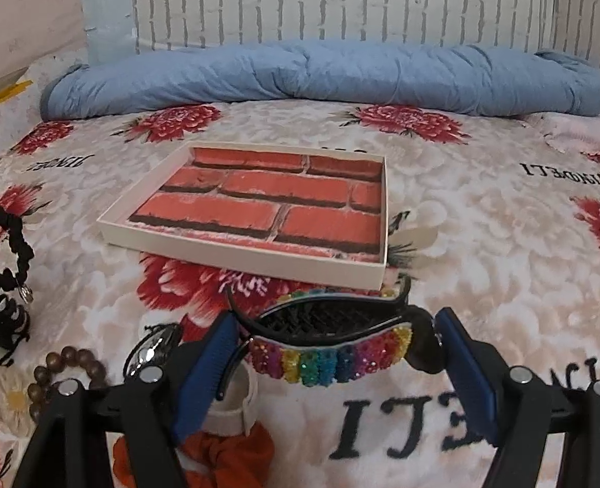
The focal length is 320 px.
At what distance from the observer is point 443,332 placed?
0.094 m

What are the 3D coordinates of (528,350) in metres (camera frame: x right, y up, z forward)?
(0.196, -0.098, 0.211)

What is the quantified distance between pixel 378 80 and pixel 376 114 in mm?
125

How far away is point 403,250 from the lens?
0.333 m

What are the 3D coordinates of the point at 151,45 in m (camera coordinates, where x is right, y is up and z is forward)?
(-0.676, 0.836, 1.058)

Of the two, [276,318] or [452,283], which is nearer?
[276,318]

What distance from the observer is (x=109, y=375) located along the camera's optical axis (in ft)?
0.712

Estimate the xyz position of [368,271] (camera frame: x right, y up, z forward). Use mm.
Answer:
(60, -24, 273)

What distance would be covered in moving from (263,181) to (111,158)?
359mm

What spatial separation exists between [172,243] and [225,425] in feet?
0.652

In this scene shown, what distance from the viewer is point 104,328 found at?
0.254 meters

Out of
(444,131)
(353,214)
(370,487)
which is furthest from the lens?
(444,131)

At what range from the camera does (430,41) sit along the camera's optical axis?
97.7cm

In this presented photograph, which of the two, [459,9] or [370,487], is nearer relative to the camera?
[370,487]

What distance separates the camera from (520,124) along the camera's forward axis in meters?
0.705

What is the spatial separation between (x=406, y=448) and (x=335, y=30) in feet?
4.150

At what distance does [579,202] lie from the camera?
38.8 cm

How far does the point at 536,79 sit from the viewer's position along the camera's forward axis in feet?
2.012

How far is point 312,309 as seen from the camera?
0.112 m

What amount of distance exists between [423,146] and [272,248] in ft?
1.151

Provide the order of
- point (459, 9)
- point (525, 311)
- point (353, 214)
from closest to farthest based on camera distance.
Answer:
point (525, 311) → point (353, 214) → point (459, 9)

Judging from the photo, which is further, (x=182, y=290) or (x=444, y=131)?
(x=444, y=131)
